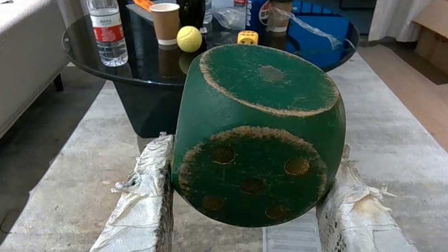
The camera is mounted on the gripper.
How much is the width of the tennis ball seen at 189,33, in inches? 2.5 inches
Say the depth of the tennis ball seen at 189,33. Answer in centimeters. 74.7 centimeters
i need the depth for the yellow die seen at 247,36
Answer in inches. 29.5 inches
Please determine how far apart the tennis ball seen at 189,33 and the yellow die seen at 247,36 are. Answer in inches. 5.9 inches
